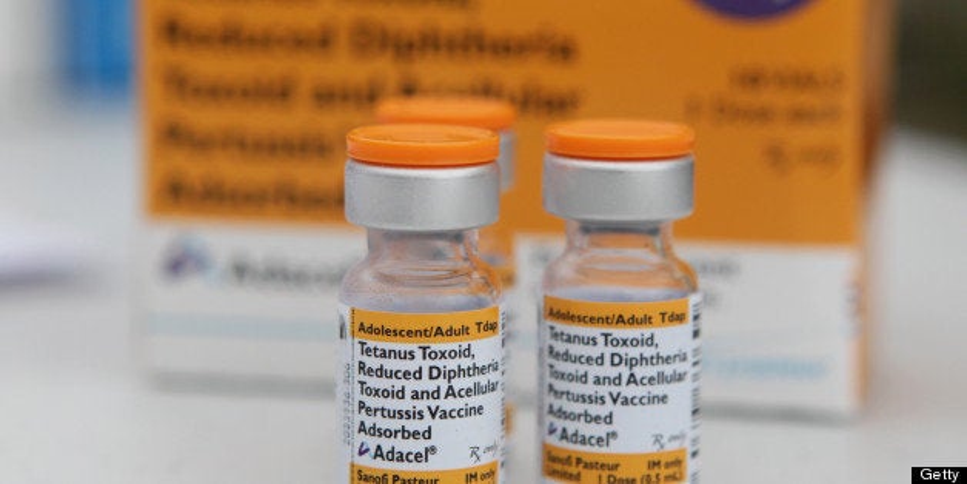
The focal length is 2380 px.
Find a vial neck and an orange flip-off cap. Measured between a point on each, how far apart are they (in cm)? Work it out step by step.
Vial neck: pixel (621, 236), depth ≈ 21.9 cm
Orange flip-off cap: pixel (619, 139), depth ≈ 21.0 cm
Offset in the image plane ≈ 0.9 cm
Depth offset = 21.9 - 21.0 = 0.9 cm
Distance = sqrt(offset in the image plane^2 + depth offset^2) = sqrt(0.9^2 + 0.9^2) = 1.3 cm
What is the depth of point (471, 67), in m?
0.26
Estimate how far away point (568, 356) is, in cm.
21.3
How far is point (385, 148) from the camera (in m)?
0.20
